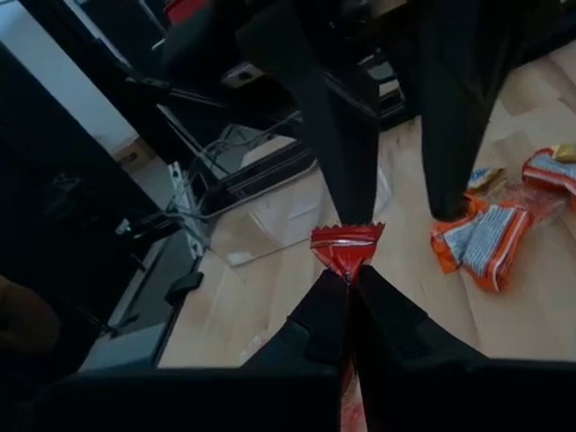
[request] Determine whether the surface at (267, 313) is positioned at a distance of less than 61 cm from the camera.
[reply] yes
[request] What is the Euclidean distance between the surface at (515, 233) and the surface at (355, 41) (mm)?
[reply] 192 mm
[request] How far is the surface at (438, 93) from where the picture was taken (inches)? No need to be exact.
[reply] 4 in
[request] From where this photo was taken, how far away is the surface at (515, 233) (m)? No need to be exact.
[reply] 0.27 m
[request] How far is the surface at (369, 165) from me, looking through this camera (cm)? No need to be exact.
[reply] 13 cm
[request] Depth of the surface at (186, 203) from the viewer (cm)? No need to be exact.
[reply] 58 cm
